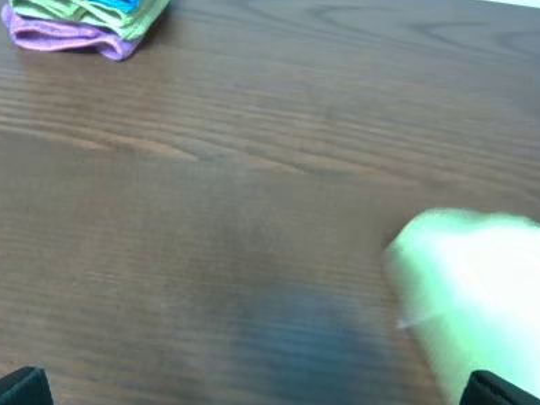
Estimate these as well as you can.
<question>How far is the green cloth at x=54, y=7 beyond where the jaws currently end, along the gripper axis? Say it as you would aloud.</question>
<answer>thirty-one centimetres</answer>
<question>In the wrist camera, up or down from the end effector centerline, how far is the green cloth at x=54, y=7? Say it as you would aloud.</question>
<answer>up eight centimetres</answer>
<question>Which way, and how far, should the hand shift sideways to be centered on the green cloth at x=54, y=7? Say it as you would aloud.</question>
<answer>left fifteen centimetres</answer>
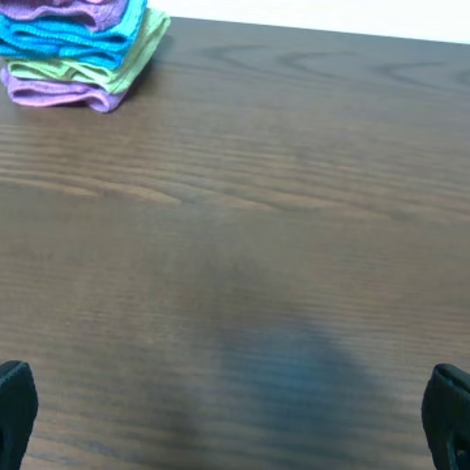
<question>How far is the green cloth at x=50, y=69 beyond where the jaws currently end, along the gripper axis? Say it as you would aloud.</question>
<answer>thirty-one centimetres</answer>
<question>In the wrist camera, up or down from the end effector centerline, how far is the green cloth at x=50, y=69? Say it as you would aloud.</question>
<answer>up four centimetres</answer>
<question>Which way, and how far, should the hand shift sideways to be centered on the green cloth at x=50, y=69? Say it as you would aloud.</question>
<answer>left fifteen centimetres</answer>
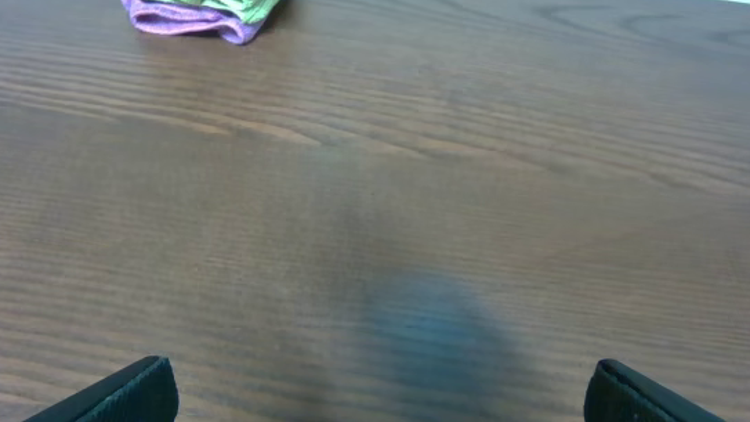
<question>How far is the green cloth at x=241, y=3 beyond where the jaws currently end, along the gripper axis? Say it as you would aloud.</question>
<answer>thirty-one centimetres</answer>
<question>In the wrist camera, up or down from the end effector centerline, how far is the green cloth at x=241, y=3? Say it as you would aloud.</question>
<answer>up seven centimetres</answer>
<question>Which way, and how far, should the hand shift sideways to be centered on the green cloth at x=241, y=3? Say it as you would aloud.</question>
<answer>left eleven centimetres</answer>
